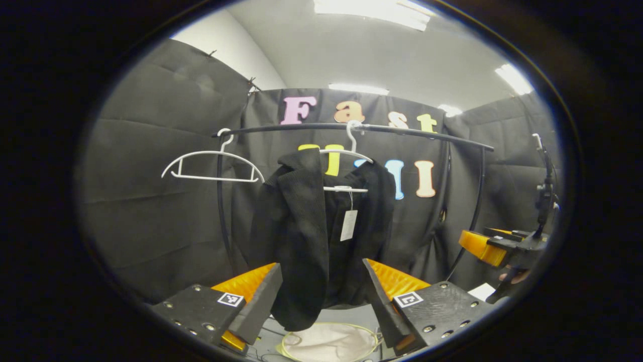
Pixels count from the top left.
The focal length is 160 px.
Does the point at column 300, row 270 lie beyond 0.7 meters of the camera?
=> Nope
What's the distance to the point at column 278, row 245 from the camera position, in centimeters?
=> Approximately 29.0 centimeters
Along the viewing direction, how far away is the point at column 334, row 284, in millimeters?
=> Approximately 513 millimeters
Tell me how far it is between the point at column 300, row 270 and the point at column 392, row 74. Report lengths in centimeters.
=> Approximately 290.2 centimeters
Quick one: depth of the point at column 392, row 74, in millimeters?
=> Approximately 1792 millimeters
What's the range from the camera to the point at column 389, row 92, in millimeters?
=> Approximately 2313 millimeters
